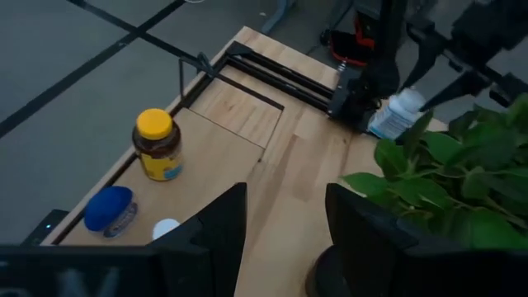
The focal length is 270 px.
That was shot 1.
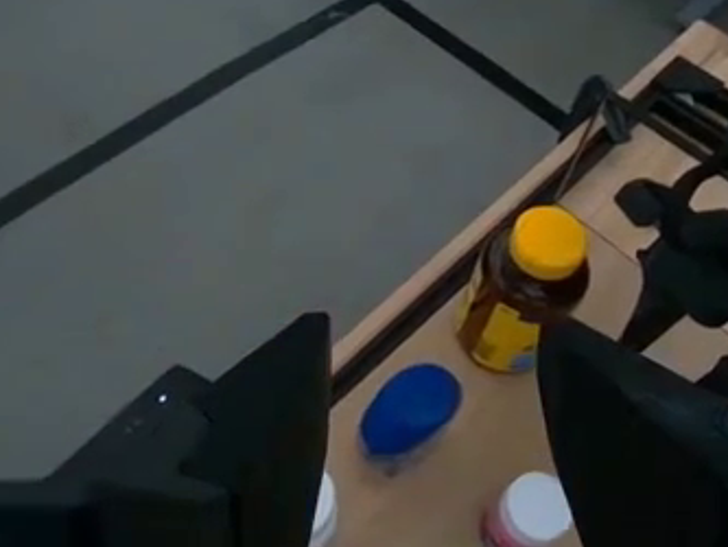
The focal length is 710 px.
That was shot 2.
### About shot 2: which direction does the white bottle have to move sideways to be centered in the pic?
Left

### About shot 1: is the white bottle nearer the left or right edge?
Right

